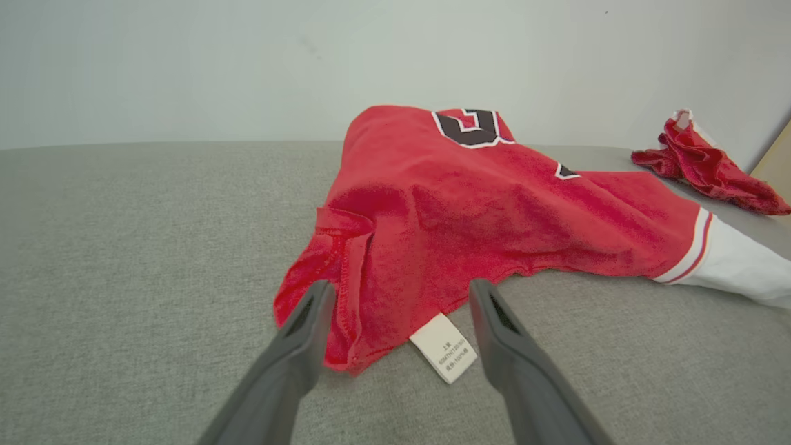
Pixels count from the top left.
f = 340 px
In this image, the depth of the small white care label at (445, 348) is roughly 17.6 centimeters.
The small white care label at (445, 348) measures 3.0 centimeters across.
